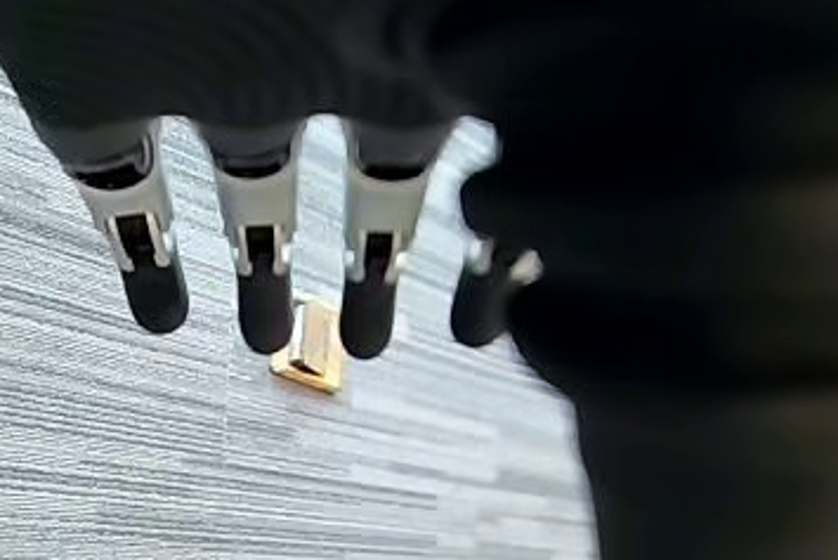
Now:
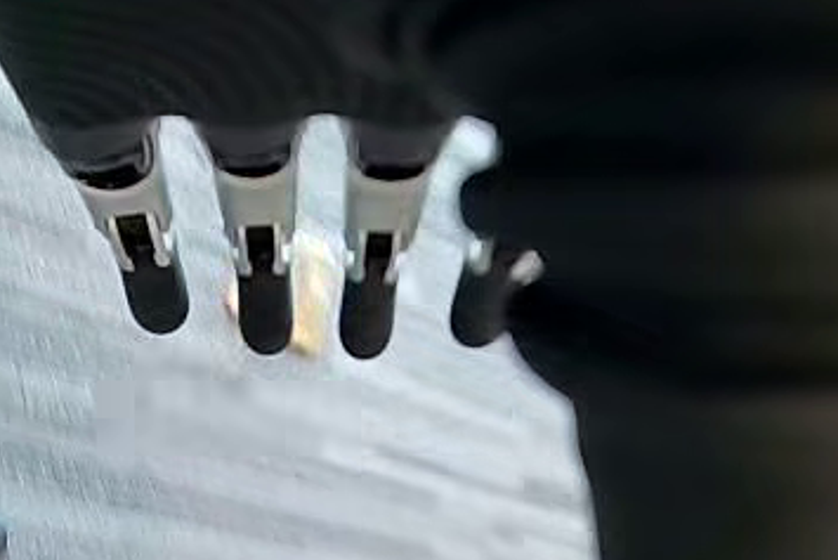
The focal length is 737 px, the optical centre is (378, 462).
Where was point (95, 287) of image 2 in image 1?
[173, 366]
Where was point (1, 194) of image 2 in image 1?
[95, 300]
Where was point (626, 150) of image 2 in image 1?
on the gripper
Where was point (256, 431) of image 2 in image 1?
[302, 465]
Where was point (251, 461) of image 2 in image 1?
[301, 491]
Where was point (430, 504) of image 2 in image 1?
[432, 502]
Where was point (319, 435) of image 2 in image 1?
[348, 461]
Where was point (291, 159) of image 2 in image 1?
on the gripper
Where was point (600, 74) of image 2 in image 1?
on the gripper
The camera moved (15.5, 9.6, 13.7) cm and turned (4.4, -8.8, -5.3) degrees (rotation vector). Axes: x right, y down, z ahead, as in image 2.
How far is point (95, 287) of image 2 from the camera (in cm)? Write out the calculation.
Same point in image 1: (173, 366)
Lens distortion: small
With the camera's turn undone = (173, 366) rotated by (-4.4, 8.8, 5.3) degrees = (299, 412)
Shift in x = 299 − 95 = 204 px
Pixels from centre = 299 − 378 = -79 px
Depth = (focal length × move right − pixels from centre × move ahead) / shift = (737 × 15.5 − (-79) × 13.7) / 204 = (11423.5 − (-1082.3)) / 204 = 12505.8 / 204 = 61.3 cm
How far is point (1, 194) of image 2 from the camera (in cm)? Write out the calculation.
Same point in image 1: (95, 300)
Lens distortion: small
With the camera's turn undone = (95, 300) rotated by (-4.4, 8.8, 5.3) degrees = (234, 345)
Shift in x = 234 − 1 = 233 px
Pixels from centre = 234 − 378 = -144 px
Depth = (focal length × move right − pixels from centre × move ahead) / shift = (737 × 15.5 − (-144) × 13.7) / 233 = (11423.5 − (-1972.8)) / 233 = 13396.3 / 233 = 57.5 cm
